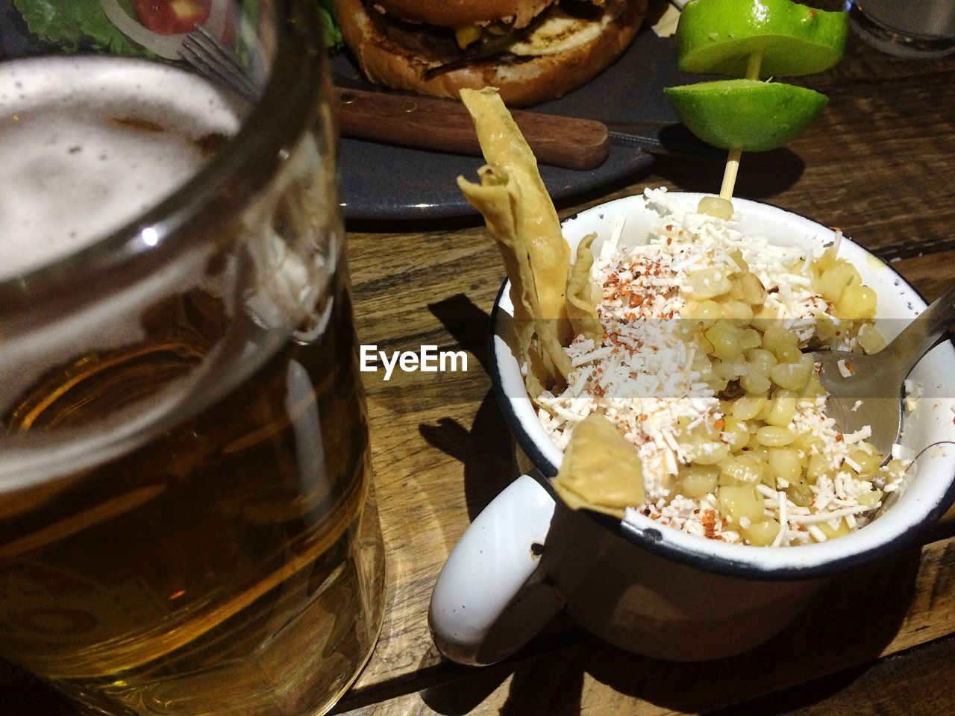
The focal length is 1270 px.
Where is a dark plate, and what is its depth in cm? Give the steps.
Location: (439, 173)
Opposite edges: (341, 193), (685, 81)
Span in pixels = sqrt((685 - 341)^2 + (193 - 81)^2) = 362 px
True span ≈ 11.9 cm
Depth = focal length * true span / span in pixels = 1270 * 11.9 / 362 = 41.7 cm
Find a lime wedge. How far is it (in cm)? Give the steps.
Location: (746, 112)
Opposite edges: (674, 108), (818, 113)
Span in pixels = sqrt((818 - 674)^2 + (113 - 108)^2) = 144 px
True span ≈ 4.2 cm
Depth = focal length * true span / span in pixels = 1270 * 4.2 / 144 = 37.0 cm
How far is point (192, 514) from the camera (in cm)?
23.7
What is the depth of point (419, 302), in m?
0.38
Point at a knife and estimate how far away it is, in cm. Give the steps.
Location: (533, 124)
Opposite edges: (335, 112), (722, 156)
Span in pixels = sqrt((722 - 335)^2 + (156 - 112)^2) = 389 px
True span ≈ 12.9 cm
Depth = focal length * true span / span in pixels = 1270 * 12.9 / 389 = 42.1 cm
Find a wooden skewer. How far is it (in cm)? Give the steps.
Location: (739, 153)
Opposite edges: (725, 198), (757, 51)
Span in pixels = sqrt((757 - 725)^2 + (198 - 51)^2) = 150 px
True span ≈ 4.2 cm
Depth = focal length * true span / span in pixels = 1270 * 4.2 / 150 = 35.6 cm
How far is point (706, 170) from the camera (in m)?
0.42
